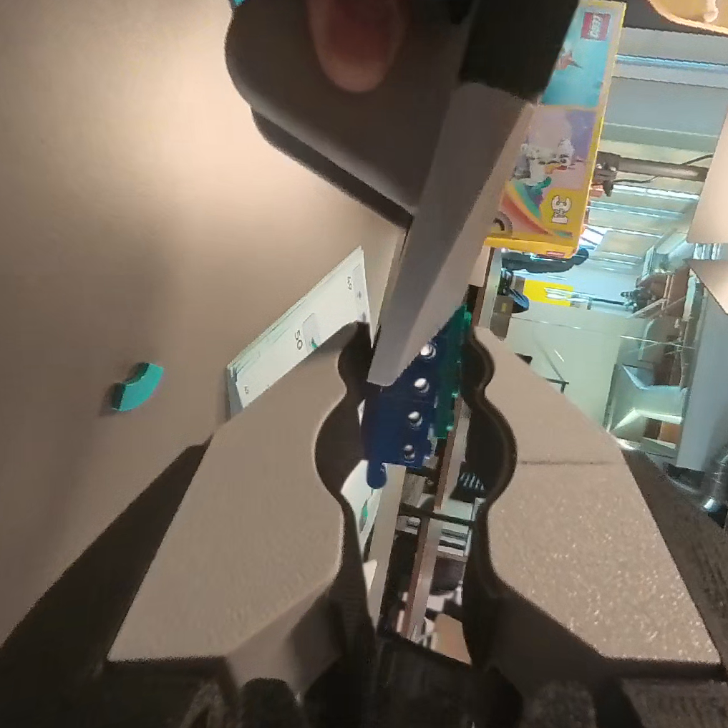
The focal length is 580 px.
The camera sees the surface at (573, 478) at a depth of 8 centimetres.
From the viewpoint of this photo, the surface at (31, 520) is 16 centimetres away.
The depth at the surface at (583, 449) is 9 centimetres.
Relative to the camera, the surface at (213, 681) sits at a depth of 6 centimetres.
In this image, the depth of the surface at (151, 389) is roughly 19 centimetres.
